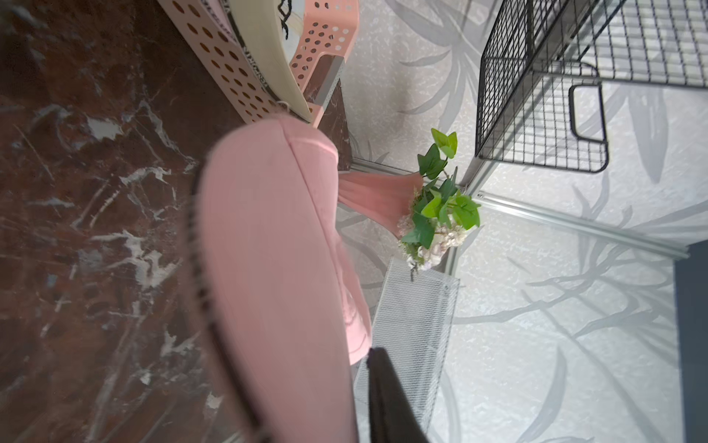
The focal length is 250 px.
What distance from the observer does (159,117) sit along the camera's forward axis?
215 mm

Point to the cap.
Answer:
[267, 249]

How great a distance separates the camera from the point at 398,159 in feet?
2.602

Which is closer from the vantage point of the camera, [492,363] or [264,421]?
[264,421]

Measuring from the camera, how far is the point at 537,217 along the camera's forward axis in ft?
2.475

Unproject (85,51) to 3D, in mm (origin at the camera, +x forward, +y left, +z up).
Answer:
(160, 173, 103)

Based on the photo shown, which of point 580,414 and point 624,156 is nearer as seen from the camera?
point 624,156

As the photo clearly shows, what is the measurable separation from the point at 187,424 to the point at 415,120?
70.7 centimetres

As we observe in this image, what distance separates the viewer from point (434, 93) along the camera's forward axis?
546 millimetres

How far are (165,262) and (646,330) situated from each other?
1.071 meters

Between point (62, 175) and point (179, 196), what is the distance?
8.8 cm

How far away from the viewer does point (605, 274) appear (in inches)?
27.71

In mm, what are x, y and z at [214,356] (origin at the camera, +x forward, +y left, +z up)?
(57, 32, -30)

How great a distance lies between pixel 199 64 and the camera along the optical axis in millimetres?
235

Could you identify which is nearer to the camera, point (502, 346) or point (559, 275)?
point (502, 346)

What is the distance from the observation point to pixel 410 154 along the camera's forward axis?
755mm

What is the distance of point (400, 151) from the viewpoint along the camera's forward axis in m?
0.756

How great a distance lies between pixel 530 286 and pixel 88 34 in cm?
91.9
